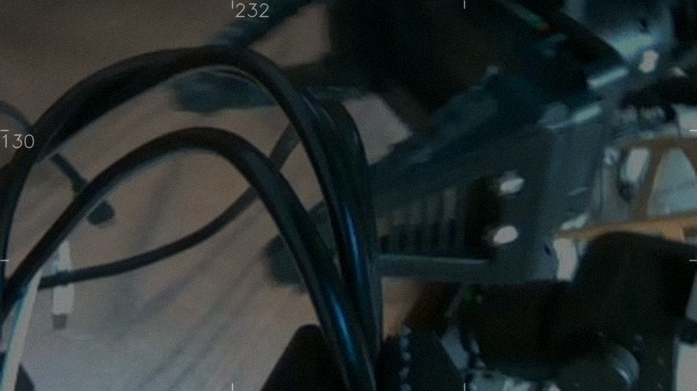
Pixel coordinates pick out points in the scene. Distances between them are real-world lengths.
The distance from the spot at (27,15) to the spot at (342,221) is 27.8 centimetres.
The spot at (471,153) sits 15.6 centimetres from the camera.
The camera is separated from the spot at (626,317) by 35.3 centimetres.
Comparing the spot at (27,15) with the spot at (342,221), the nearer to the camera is the spot at (342,221).
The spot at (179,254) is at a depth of 35.3 centimetres.
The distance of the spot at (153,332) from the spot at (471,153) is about 23.5 centimetres.
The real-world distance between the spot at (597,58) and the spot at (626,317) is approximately 22.3 centimetres.
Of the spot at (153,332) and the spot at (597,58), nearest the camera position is the spot at (597,58).
